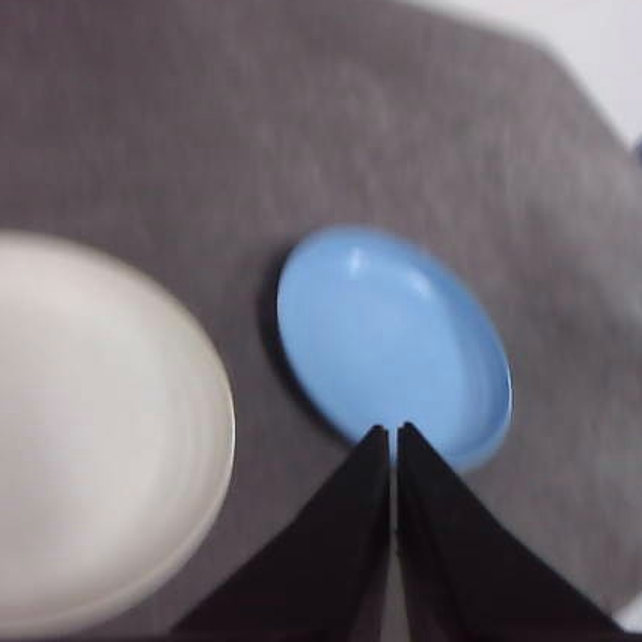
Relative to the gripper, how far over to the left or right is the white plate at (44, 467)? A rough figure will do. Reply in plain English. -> About 17 centimeters left.
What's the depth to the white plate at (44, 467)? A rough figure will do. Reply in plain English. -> That's 33 centimeters.
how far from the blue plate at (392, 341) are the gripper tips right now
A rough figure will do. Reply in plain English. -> I estimate 38 centimeters.
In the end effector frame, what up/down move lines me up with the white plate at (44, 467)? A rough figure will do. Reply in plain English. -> 13 centimeters down.
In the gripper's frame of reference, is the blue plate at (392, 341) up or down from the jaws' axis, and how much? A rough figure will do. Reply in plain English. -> Move the gripper 15 centimeters down.
